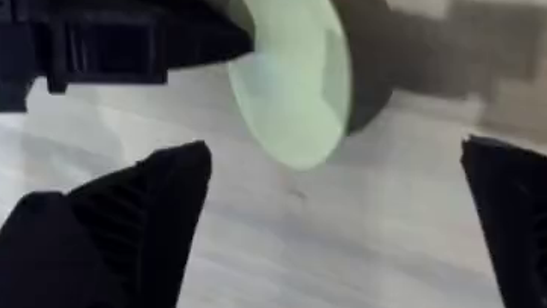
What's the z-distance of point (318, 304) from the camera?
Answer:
About 41.2 cm
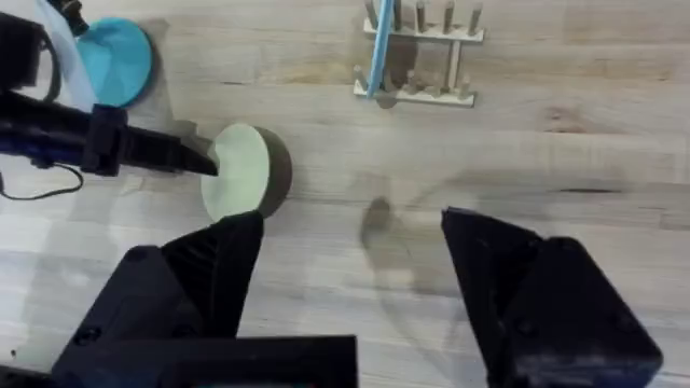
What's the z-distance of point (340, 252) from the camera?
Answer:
About 44.0 cm
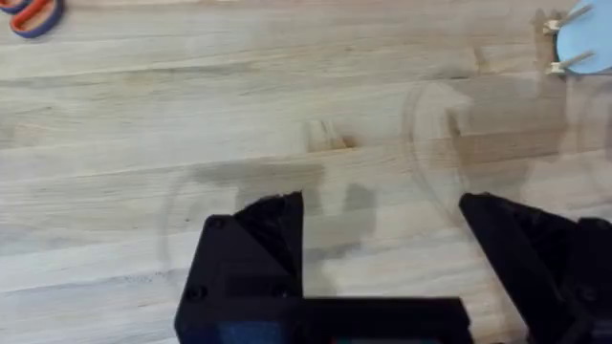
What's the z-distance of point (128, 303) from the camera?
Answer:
About 46.3 cm
